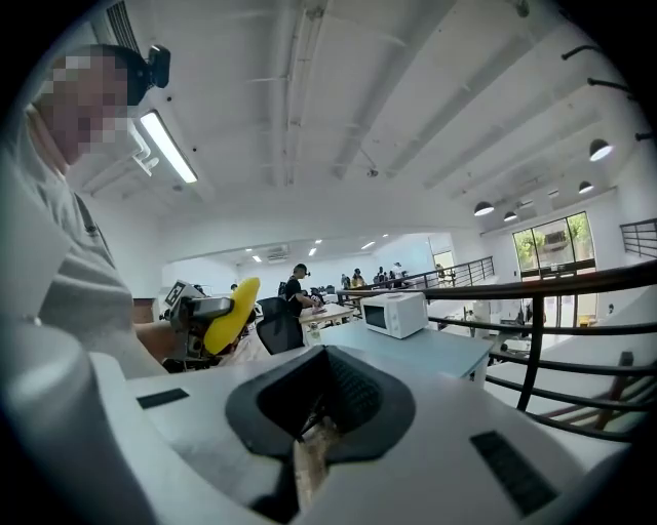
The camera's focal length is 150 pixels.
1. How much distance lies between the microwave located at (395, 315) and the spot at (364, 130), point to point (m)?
2.74
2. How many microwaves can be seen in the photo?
There is one microwave.
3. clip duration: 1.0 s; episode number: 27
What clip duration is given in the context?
The clip duration is 1.0 s.
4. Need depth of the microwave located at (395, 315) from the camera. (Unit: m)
0.88
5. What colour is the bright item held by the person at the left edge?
It is yellow.
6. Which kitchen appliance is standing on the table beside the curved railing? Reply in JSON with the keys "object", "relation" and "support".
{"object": "microwave", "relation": "on", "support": "table"}
